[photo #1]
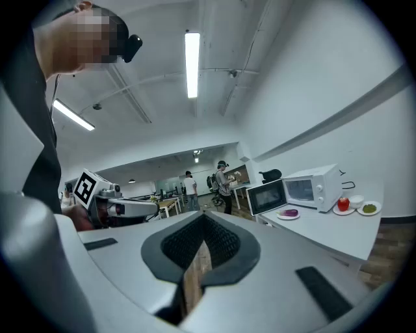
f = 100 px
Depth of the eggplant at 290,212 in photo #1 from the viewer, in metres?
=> 0.54 m
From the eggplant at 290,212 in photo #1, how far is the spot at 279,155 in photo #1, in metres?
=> 1.85 m
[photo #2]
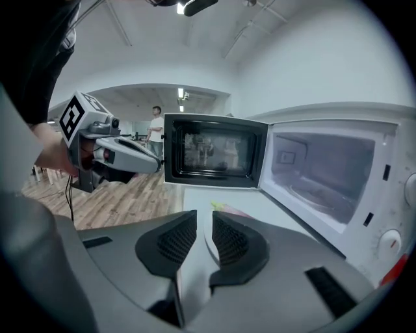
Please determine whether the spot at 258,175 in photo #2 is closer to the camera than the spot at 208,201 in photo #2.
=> No
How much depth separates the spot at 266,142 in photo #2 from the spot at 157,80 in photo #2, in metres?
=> 1.43 m
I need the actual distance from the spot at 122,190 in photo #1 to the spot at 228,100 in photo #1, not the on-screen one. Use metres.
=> 6.44 m
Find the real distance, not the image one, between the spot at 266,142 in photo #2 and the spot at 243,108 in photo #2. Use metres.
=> 2.22 m
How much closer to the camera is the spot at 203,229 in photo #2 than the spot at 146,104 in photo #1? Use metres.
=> 2.08 m
